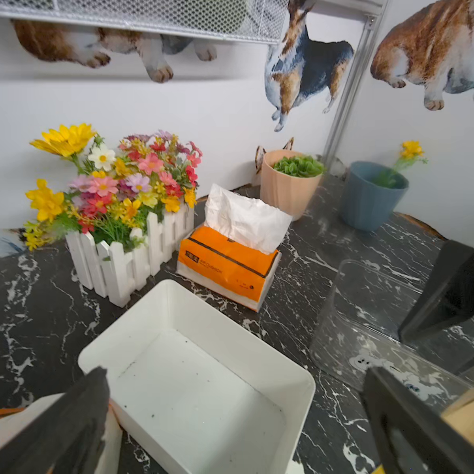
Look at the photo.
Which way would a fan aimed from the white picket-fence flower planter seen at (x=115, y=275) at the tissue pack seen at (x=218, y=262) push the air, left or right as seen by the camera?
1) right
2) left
1

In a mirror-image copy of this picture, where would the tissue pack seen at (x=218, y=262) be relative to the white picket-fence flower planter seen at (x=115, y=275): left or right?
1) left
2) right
1

